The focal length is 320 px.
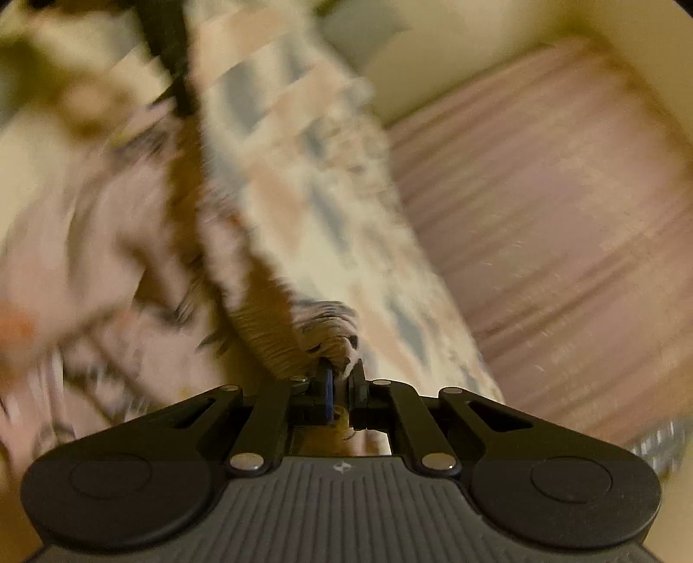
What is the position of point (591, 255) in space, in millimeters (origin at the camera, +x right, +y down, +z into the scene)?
(1392, -227, 1455)

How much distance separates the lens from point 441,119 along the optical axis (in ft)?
6.05

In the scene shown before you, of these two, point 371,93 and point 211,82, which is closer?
point 211,82

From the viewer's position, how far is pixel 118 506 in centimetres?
3.6

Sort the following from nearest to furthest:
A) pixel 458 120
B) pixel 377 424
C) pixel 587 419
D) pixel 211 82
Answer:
1. pixel 377 424
2. pixel 211 82
3. pixel 587 419
4. pixel 458 120

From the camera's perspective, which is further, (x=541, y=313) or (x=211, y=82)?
(x=541, y=313)

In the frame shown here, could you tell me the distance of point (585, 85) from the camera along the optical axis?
1380mm

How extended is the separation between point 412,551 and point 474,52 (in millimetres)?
2361

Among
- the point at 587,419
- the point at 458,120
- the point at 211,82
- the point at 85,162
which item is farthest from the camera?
the point at 458,120

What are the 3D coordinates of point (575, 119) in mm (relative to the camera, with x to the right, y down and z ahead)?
(1454, -1122, 1455)

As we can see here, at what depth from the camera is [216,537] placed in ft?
0.12

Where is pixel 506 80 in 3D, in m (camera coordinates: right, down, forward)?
(1.061, -1.443, 1.627)

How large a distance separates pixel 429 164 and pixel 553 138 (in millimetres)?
853

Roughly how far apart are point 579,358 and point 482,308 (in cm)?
67.6

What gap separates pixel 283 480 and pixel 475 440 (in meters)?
0.04

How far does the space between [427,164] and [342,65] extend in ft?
3.00

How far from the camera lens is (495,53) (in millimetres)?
1575

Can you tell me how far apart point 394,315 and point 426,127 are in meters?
1.78

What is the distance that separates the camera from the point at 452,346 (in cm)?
94.3

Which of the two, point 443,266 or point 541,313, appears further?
point 443,266

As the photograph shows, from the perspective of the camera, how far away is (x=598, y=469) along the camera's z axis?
0.04 meters

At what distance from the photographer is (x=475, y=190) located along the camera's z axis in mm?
1782

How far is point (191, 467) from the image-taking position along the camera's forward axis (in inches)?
2.02
